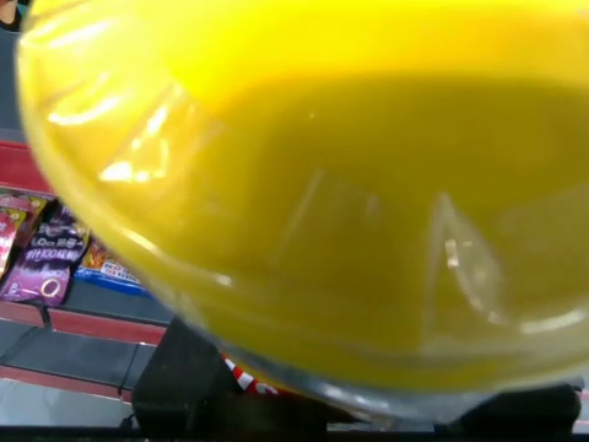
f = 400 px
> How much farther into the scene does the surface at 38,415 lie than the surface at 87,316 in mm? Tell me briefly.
by 358 mm
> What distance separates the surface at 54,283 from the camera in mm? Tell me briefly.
Estimated at 693 mm.
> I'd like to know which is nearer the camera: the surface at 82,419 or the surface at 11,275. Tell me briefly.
The surface at 11,275 is in front.
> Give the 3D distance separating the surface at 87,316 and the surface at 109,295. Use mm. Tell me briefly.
47 mm
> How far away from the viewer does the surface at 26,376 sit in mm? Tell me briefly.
It's 1038 mm away.
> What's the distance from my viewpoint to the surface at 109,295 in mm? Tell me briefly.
Roughly 690 mm from the viewpoint.
